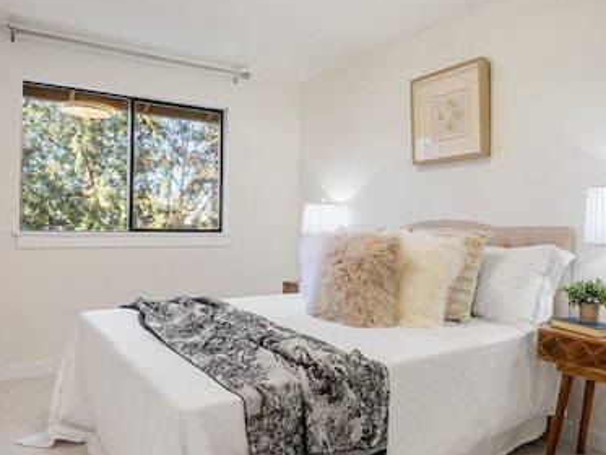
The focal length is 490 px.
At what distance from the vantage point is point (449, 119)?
2966 millimetres

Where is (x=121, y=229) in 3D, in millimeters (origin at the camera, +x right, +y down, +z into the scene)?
(-1378, 20, 3733)

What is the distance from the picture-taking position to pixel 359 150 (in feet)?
12.3

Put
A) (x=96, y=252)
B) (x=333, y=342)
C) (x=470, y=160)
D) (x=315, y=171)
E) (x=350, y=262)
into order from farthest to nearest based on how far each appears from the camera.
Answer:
(x=315, y=171) > (x=96, y=252) > (x=470, y=160) > (x=350, y=262) > (x=333, y=342)

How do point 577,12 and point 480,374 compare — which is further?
point 577,12

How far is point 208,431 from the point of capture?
125cm

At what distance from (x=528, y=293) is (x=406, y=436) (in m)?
1.01

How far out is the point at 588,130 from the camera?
2348 millimetres

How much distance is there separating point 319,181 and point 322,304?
2.04m

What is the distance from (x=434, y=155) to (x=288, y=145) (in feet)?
5.45

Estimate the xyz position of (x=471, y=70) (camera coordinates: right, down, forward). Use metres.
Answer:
(0.98, -0.91, 2.83)

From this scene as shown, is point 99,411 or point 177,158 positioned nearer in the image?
point 99,411

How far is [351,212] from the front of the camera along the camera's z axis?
3.78m

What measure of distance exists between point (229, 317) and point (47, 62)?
2.40 meters

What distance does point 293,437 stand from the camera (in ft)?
4.40

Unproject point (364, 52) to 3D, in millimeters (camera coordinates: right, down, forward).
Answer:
(464, -1301, 3659)

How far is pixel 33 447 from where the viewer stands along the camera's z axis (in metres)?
2.24

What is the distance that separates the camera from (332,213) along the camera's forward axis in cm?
368

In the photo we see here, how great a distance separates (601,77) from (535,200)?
656 mm

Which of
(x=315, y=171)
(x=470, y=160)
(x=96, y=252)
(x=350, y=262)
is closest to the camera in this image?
(x=350, y=262)

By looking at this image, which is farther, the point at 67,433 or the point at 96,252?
the point at 96,252

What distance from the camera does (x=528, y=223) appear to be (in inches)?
102

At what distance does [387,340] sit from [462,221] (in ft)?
4.14
